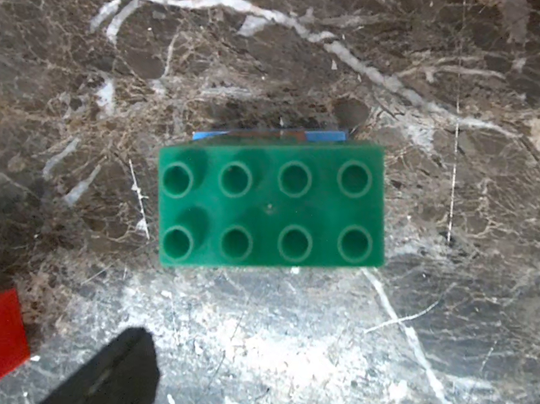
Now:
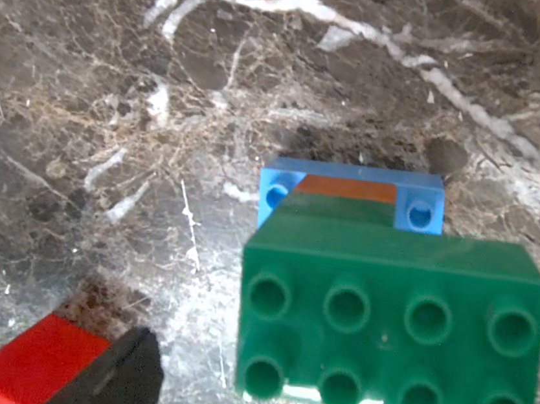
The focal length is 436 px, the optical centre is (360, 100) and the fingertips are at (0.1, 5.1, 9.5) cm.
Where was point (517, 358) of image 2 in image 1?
[361, 198]
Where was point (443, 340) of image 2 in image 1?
[305, 193]
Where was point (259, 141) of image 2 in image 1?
[195, 117]
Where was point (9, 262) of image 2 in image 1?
out of view
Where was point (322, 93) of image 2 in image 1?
[244, 71]
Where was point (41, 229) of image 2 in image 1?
[5, 220]
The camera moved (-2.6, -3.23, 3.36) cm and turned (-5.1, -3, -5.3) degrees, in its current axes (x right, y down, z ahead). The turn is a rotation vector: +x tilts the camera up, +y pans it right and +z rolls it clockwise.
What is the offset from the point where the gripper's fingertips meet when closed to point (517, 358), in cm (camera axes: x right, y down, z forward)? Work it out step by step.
Match in image 1: (361, 198)
Lens distortion: small
Without the rotation = (361, 198) rotated by (5.1, 3, 5.3) degrees = (376, 159)
Disparity in y = 159 - 358 = -199 px
Pixels from centre = 159 - 100 = 59 px
Depth = (focal length * move down - pixels from centre * move ahead) / disparity = (436 * (-3.23) - 59 * 3.36) / (-199) = (-1408.28 - 198.24) / (-199) = -1606.52 / (-199) = 8.1 cm
Right of the camera ~ 2.9 cm
Down from the camera ~ 4.5 cm
From the fingertips = (right, down, depth) - fingertips = (2.9, 4.5, 8.1) - (0.1, 5.1, 9.5) = (2.8, -0.6, -1.4) cm
Is that point where the fingertips would close? maybe
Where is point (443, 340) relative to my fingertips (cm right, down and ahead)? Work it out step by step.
Match in image 1: (305, 193)
Lens distortion: small
Without the rotation = (305, 193) rotated by (5.1, 3, 5.3) degrees = (322, 148)
Disparity in y = 148 - 340 = -192 px
Pixels from centre = 148 - 100 = 48 px
Depth = (focal length * move down - pixels from centre * move ahead) / disparity = (436 * (-3.23) - 48 * 3.36) / (-192) = (-1408.28 - 161.28) / (-192) = -1569.56 / (-192) = 8.2 cm
Right of the camera ~ 1.6 cm
Down from the camera ~ 4.2 cm
From the fingertips = (right, down, depth) - fingertips = (1.6, 4.2, 8.2) - (0.1, 5.1, 9.5) = (1.5, -0.9, -1.3) cm
Is that point where the fingertips would close? maybe
